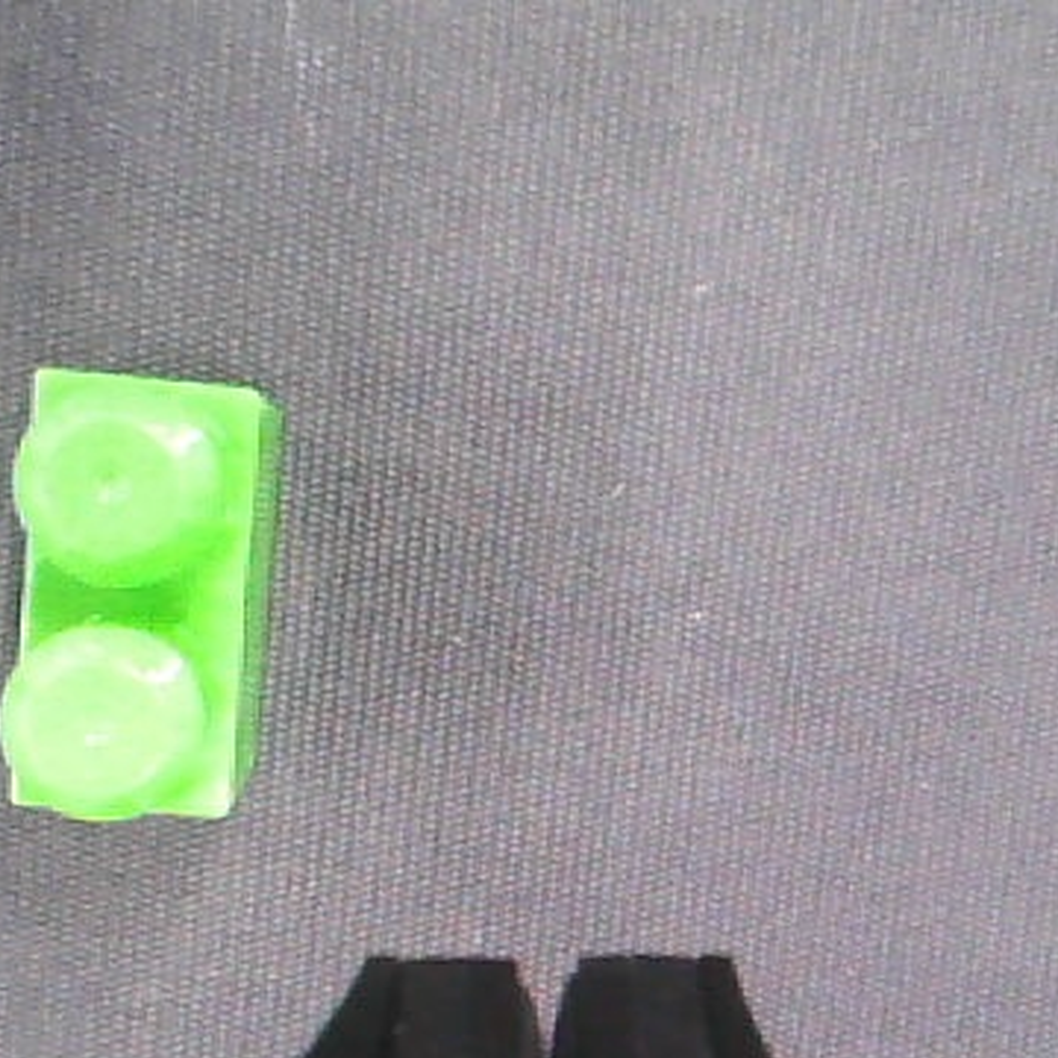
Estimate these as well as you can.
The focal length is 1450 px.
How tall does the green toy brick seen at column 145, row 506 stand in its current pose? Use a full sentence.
The green toy brick seen at column 145, row 506 rises 0.05 m from the table.
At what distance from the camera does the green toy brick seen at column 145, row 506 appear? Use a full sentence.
From where the picture was taken, the green toy brick seen at column 145, row 506 is about 0.19 m away.
